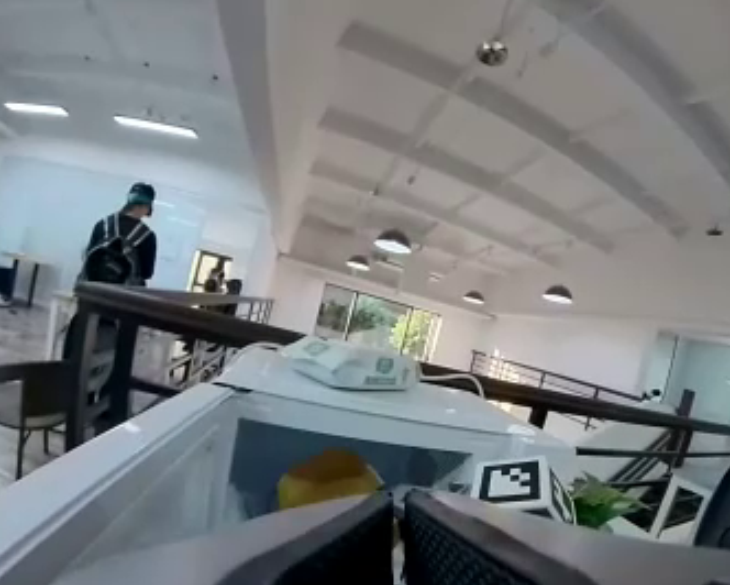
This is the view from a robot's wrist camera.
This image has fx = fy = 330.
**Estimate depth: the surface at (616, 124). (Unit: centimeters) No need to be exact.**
approximately 283 centimeters

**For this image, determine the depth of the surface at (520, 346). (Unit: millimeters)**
approximately 6144 millimeters

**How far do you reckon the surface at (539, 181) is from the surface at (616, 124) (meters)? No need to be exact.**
approximately 1.73 meters

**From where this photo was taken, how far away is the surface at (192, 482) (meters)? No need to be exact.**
approximately 0.23 meters

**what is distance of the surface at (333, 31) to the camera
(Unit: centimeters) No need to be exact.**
approximately 275 centimeters

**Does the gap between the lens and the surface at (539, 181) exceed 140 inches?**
yes

